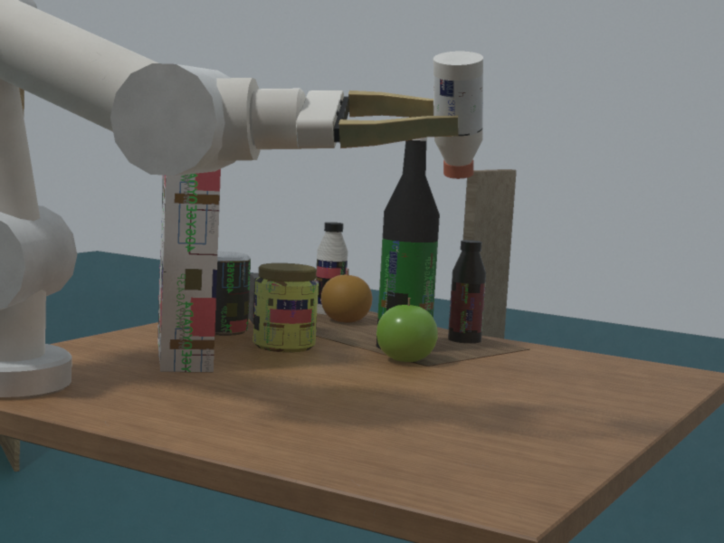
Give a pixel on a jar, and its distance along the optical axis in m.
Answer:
(285, 307), 1.464 m

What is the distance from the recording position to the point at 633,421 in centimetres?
122.6

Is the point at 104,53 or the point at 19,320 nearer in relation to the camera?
the point at 104,53

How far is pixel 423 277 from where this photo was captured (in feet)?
4.920

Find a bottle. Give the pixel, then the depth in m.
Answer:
(410, 237), 1.487 m

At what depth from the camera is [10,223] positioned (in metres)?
1.155

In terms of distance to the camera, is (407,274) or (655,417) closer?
(655,417)

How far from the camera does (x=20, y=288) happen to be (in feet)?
3.780

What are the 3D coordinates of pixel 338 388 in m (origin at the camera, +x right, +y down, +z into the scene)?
(-0.027, 0.136, 1.299)

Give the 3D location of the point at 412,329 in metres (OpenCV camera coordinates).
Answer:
(0.063, 0.074, 1.418)

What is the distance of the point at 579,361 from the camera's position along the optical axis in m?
1.524

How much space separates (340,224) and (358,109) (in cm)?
62.8

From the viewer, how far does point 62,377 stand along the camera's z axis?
1215 mm

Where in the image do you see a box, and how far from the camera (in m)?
(188, 271), 1.321 m

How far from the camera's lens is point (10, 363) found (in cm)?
118.5

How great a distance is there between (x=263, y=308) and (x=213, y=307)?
0.492ft

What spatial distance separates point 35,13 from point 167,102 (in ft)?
0.667

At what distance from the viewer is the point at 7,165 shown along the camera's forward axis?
1.175m

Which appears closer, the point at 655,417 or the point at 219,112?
the point at 219,112

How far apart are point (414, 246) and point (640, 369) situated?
0.342 meters
